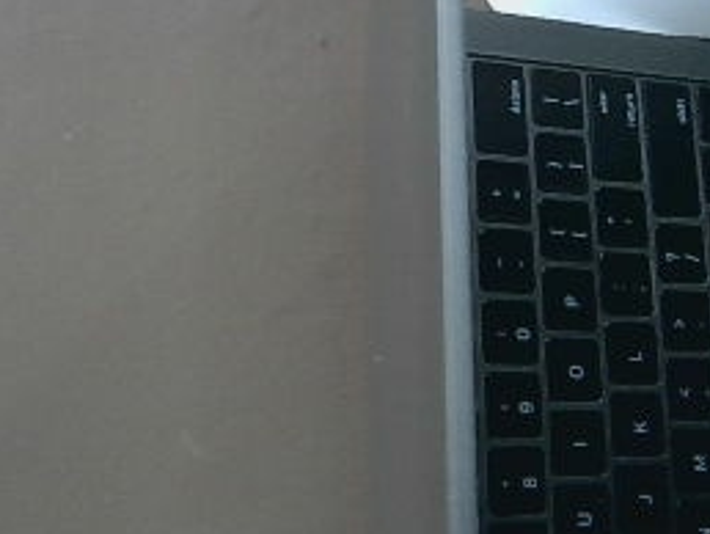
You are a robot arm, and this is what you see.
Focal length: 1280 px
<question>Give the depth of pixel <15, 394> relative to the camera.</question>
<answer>around 34.1 centimeters</answer>
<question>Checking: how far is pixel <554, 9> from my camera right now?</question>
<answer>around 38.2 centimeters</answer>
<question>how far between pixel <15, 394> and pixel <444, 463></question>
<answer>around 20.1 centimeters</answer>
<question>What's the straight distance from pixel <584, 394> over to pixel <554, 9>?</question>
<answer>around 11.6 centimeters</answer>
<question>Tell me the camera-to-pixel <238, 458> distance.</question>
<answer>around 35.2 centimeters</answer>
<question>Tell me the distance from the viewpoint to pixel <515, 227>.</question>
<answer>around 35.7 centimeters</answer>
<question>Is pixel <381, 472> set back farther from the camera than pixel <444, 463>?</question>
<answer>yes</answer>
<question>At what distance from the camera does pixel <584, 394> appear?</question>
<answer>around 35.3 centimeters</answer>
